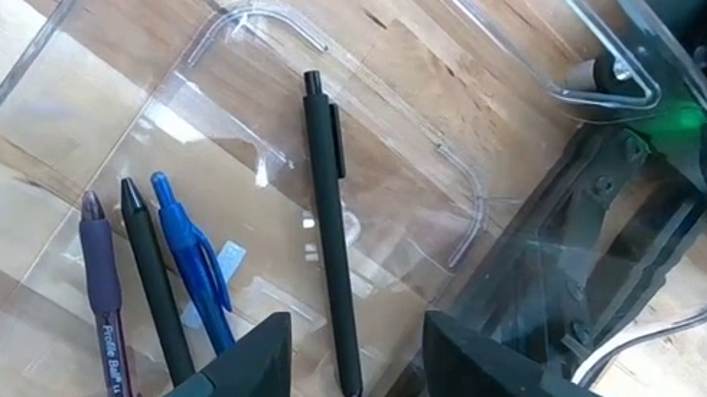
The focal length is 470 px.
Operator: Is the blue pen at pixel (188, 264) on the gripper's right or left side?
Robot: left
Operator: What forward advance puts the fingertips level with the blue pen at pixel (188, 264)? [centimetres]
Robot: 7
Operator: Tool tip moves 20 centimetres along its heading. Still short of the black pen at pixel (329, 237) afterwards? Write 1 for yes and 0 for no.
Robot: 0
